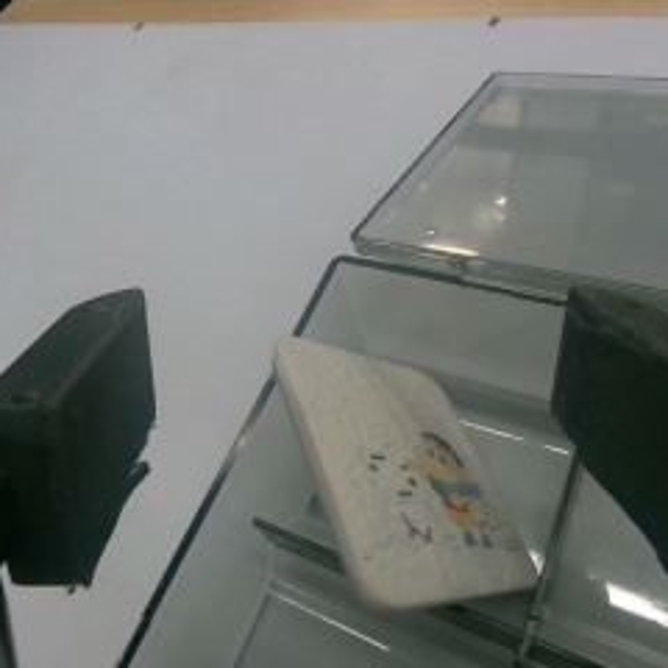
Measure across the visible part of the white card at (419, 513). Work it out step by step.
Real span ≈ 5.5 cm
Opposite edges: (363, 354), (452, 603)
Span in pixels = sqrt((452 - 363)^2 + (603 - 354)^2) = 264 px
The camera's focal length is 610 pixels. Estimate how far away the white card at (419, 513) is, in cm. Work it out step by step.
Depth = focal length * real span / span in pixels = 610 * 5.5 / 264 = 12.7 cm
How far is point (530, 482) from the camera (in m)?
0.145
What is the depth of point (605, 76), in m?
0.214
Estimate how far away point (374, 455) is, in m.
0.117
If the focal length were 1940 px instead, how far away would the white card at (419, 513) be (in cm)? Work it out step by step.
Depth = focal length * real span / span in pixels = 1940 * 5.5 / 264 = 40.4 cm
